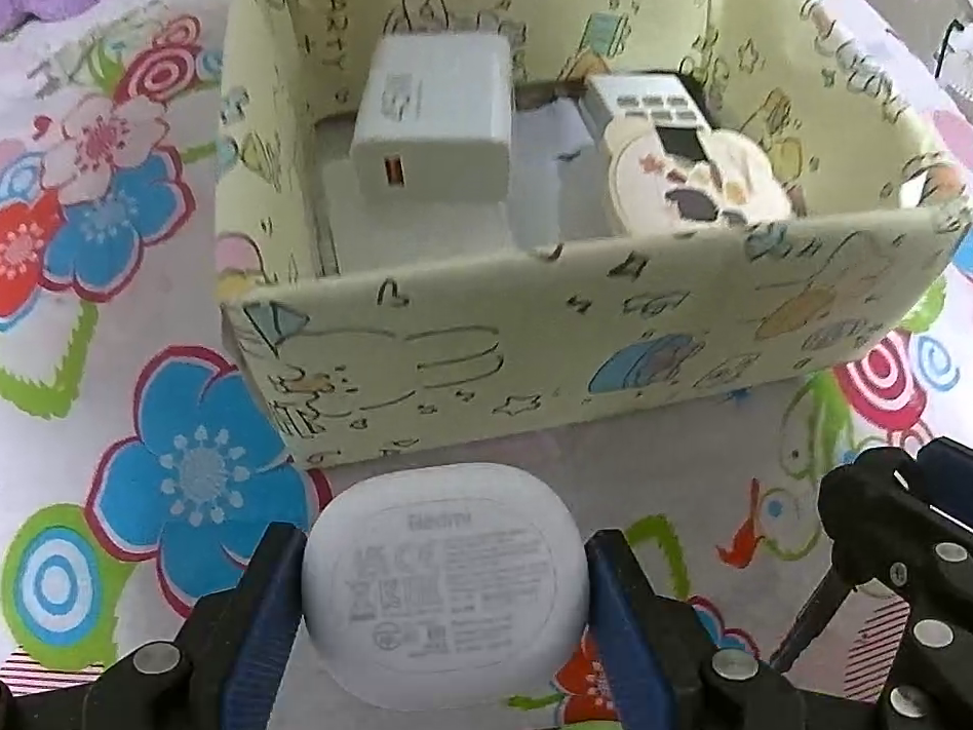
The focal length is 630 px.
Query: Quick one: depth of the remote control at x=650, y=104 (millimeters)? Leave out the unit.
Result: 232
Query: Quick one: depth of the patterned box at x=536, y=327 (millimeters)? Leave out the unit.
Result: 125
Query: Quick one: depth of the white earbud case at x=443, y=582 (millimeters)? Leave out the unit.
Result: 102
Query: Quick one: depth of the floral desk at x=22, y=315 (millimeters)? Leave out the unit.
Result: 217
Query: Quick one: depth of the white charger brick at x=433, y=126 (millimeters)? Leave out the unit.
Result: 167
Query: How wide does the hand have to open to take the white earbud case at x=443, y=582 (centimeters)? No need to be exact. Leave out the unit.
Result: 5
